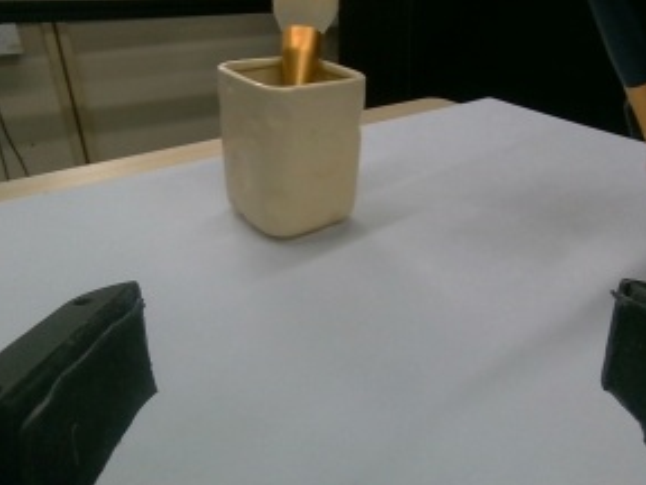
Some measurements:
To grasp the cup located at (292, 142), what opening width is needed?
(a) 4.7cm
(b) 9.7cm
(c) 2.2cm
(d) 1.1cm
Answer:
b
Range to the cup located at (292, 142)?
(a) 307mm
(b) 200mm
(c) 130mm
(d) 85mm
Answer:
a
